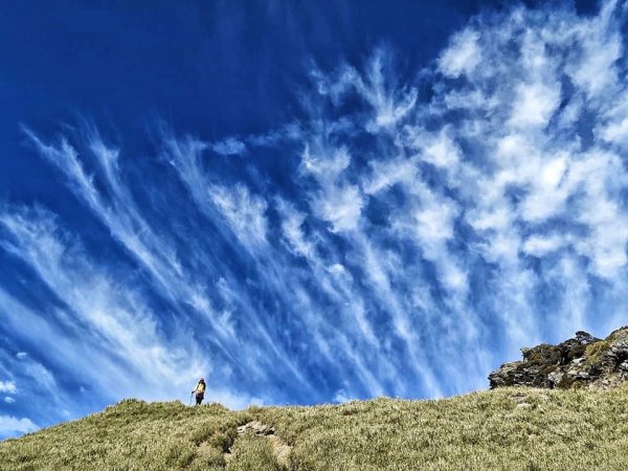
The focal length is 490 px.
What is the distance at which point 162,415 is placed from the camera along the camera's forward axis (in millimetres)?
24766

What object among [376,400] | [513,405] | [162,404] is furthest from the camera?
[162,404]

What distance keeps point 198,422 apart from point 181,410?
19.7 ft

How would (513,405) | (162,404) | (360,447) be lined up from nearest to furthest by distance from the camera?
(360,447) → (513,405) → (162,404)

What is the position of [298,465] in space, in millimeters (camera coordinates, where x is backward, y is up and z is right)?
(-14000, -6528, -431)

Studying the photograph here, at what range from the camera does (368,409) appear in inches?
776

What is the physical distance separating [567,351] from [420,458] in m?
30.0

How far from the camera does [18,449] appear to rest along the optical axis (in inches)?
781

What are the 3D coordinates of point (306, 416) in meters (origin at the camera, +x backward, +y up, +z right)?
(-18.70, -6.85, -0.30)

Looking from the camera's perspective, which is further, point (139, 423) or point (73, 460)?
point (139, 423)

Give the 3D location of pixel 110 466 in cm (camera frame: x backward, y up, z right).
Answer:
(-1542, -722, -637)

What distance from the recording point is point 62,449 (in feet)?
61.6

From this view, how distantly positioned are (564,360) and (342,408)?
2502cm

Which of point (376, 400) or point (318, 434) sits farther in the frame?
point (376, 400)

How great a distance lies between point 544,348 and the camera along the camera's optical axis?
135ft

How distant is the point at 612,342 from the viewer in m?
31.0

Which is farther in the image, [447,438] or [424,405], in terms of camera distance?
[424,405]

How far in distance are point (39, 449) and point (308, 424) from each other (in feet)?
35.8

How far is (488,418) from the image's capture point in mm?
16781

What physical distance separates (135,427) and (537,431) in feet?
54.5

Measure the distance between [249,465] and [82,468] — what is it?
5.84 meters

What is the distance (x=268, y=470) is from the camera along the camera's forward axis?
45.4ft

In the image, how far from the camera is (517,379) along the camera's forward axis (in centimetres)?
3925
